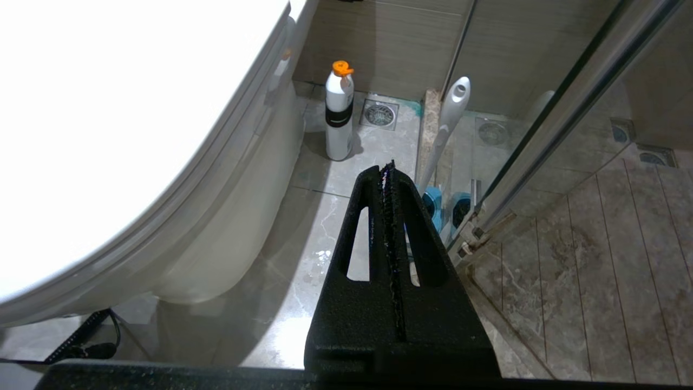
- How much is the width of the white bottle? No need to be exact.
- About 6 cm
